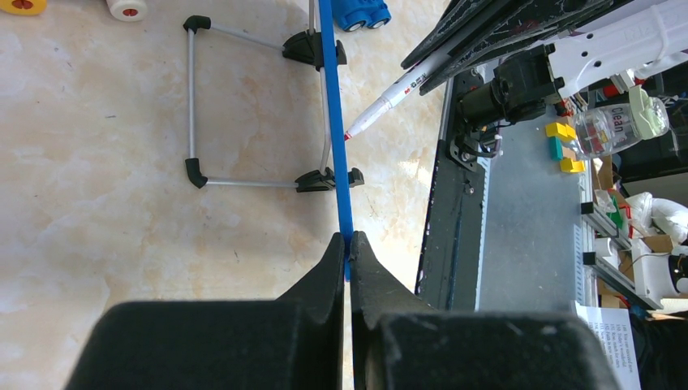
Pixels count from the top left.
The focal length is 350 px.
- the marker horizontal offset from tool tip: right: 3 centimeters
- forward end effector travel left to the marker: 9 centimeters
